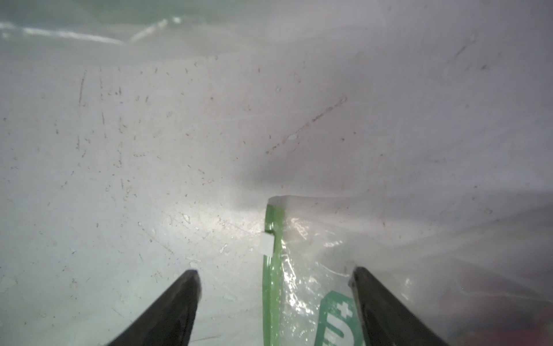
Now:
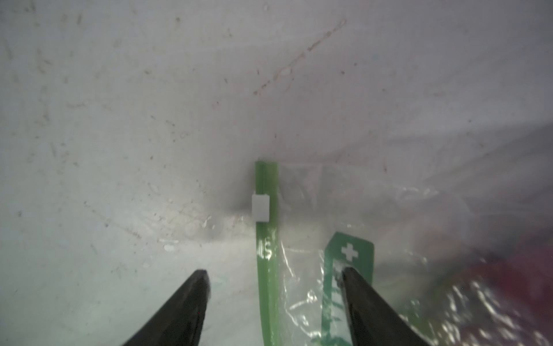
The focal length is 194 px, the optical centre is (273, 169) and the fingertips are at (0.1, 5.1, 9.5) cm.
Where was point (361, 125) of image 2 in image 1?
[360, 183]
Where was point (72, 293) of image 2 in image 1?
[123, 287]
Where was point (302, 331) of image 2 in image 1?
out of view
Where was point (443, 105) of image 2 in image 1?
[443, 171]
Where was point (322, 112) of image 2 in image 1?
[323, 170]
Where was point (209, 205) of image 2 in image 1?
[226, 235]
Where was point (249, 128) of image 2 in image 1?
[261, 179]
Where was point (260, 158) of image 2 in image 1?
[269, 203]
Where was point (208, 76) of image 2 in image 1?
[231, 139]
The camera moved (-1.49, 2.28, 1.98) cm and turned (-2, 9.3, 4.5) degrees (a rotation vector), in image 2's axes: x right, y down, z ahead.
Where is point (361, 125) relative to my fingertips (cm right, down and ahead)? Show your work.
Same point in image 1: (360, 183)
Lens distortion: small, but non-square pixels can throw off triangulation
Depth ~ 10.7 cm
Right of the camera = (x - centre x) * depth / focal length = (361 - 273) * 10.7 / 194 = 4.9 cm
Down from the camera = (y - centre y) * depth / focal length = (125 - 169) * 10.7 / 194 = -2.4 cm
Offset = (right, down, depth) - fingertips = (4.9, -2.4, 10.7) - (0.1, 5.1, 9.5) = (4.8, -7.5, 1.2) cm
Is that point where the fingertips would close? no
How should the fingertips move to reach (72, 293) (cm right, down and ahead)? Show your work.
Same point in image 1: (123, 287)
Lens distortion: small, but non-square pixels can throw off triangulation
Depth ~ 11.7 cm
Right of the camera ~ -12.1 cm
Down from the camera ~ 7.0 cm
Offset = (right, down, depth) - fingertips = (-12.1, 7.0, 11.7) - (0.1, 5.1, 9.5) = (-12.2, 1.9, 2.2) cm
Is that point where the fingertips would close? no
